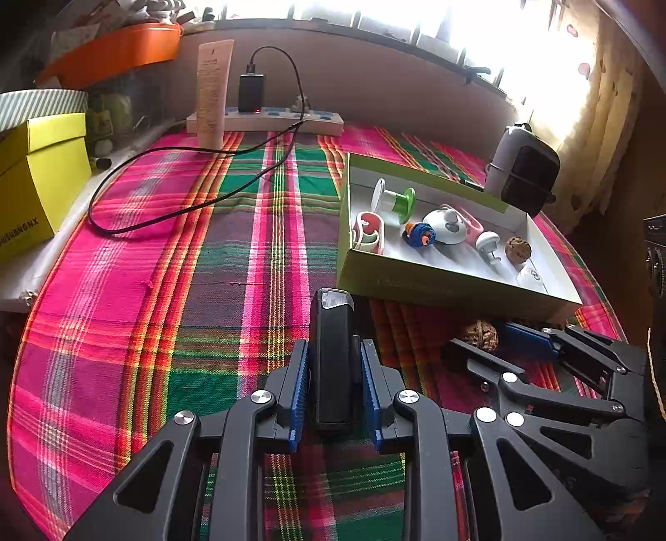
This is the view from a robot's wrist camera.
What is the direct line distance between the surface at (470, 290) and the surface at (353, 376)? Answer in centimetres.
Around 9.9 centimetres.
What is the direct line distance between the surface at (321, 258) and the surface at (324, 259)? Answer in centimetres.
Around 0.2 centimetres.
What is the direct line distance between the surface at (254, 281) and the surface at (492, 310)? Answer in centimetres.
Around 17.0 centimetres.
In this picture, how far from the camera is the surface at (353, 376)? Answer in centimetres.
10.1 centimetres from the camera.
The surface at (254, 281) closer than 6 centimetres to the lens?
no
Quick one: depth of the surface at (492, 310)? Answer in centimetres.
It's about 16.4 centimetres away.
